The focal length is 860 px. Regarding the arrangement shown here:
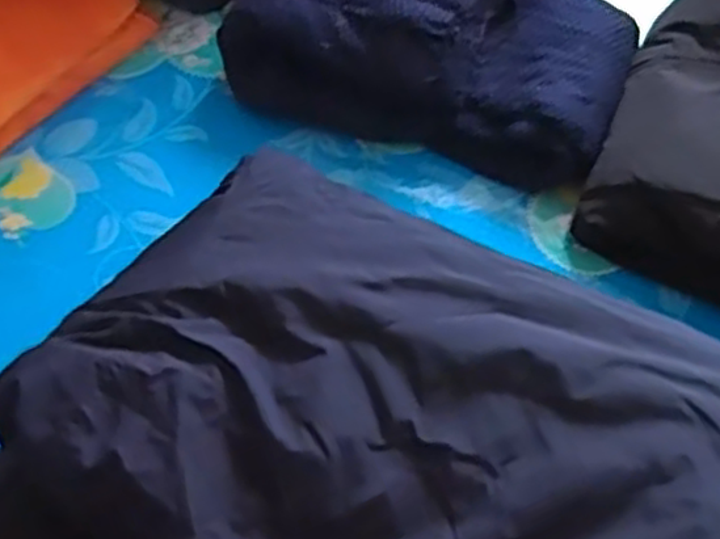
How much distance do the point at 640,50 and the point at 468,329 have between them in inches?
16.11

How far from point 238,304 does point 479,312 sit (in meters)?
0.165

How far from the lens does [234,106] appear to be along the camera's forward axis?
0.885m

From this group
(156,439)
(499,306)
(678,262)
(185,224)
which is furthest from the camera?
(678,262)

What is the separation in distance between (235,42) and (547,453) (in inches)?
20.25

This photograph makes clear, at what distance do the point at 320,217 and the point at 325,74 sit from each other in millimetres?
229

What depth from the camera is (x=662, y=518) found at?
0.532 meters

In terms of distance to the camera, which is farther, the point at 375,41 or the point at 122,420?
the point at 375,41

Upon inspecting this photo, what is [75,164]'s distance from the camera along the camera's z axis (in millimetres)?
844

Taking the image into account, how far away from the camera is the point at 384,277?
0.600 metres

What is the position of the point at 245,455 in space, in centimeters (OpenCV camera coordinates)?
(-7.2, 11.7, 54.6)

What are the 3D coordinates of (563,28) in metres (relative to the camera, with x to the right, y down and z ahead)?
(0.198, -0.235, 0.833)

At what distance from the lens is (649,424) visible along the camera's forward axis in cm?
56.2

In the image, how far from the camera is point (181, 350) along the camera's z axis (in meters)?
0.568

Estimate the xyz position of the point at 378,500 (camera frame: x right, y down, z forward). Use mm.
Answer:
(12, 146, 549)

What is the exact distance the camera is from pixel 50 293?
2.501 feet

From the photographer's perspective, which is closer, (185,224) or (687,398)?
(687,398)

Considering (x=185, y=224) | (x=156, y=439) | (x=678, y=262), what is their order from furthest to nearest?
(x=678, y=262) → (x=185, y=224) → (x=156, y=439)

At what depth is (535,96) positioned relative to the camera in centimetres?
80.4

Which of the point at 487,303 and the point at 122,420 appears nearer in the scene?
the point at 122,420

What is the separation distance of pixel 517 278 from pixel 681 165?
0.739 ft

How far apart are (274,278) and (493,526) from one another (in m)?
0.217

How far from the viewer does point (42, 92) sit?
851 mm
